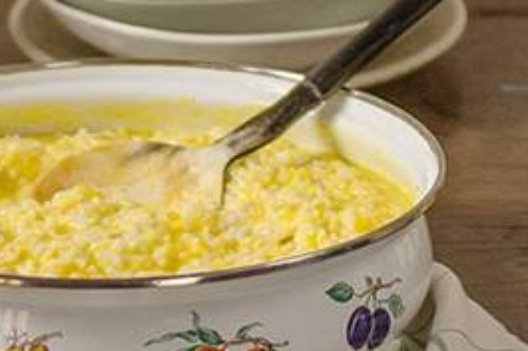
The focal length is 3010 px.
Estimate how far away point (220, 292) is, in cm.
113.6
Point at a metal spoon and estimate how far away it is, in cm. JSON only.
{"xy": [281, 114], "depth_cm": 126.7}
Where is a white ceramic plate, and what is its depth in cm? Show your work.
Pixel: (383, 68)
Edges: (12, 36), (451, 44)
Apparent size = √((451 − 12)² + (44 − 36)²) = 439 px
True size ≈ 22.0 cm
Depth = focal length × true size ÷ apparent size = 3010 × 22.0 ÷ 439 = 150.8 cm
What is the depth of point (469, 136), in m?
1.422
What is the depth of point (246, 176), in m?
1.255
